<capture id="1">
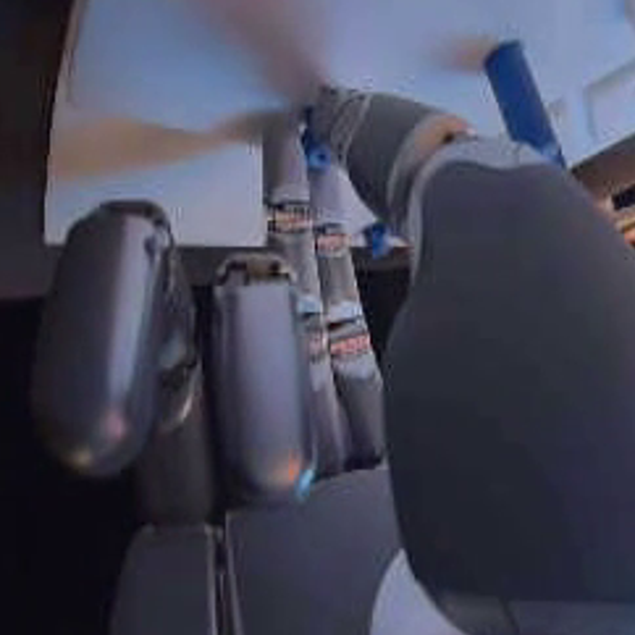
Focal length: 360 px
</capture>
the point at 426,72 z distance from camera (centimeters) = 11
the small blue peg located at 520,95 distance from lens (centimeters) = 10
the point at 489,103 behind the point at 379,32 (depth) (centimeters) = 5
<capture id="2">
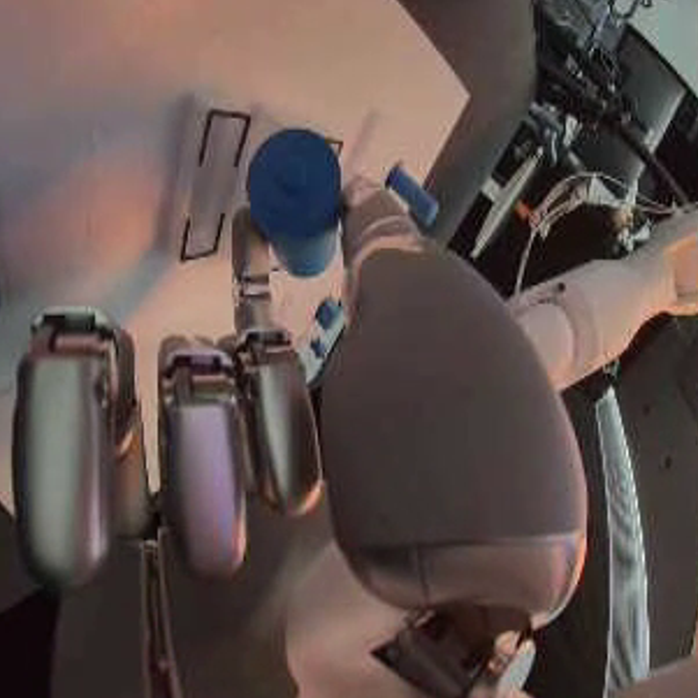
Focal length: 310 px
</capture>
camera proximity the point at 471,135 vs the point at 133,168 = point at 133,168
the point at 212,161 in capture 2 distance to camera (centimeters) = 10
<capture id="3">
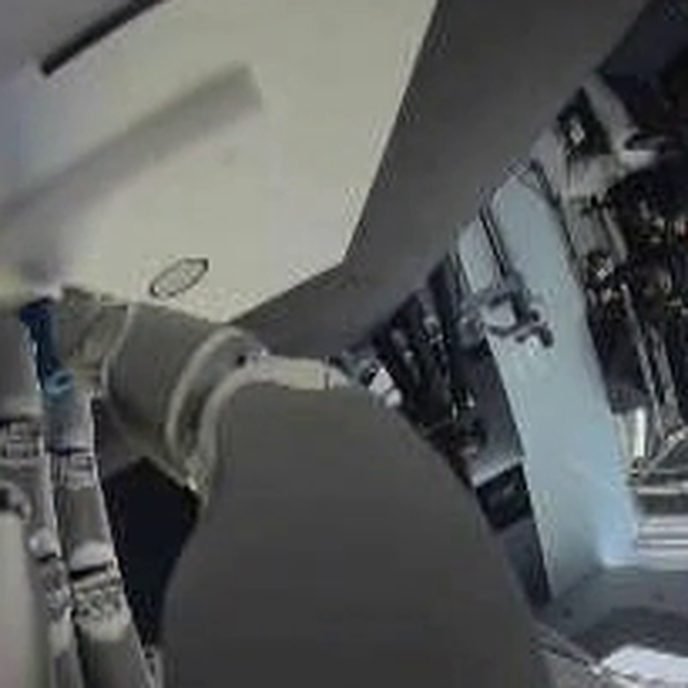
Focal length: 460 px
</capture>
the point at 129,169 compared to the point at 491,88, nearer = point at 129,169
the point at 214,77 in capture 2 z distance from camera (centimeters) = 9
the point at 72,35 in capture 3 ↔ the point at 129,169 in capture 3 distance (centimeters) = 5
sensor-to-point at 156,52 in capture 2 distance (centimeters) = 6
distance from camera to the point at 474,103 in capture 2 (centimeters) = 28
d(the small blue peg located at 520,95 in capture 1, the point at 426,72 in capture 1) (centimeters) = 4
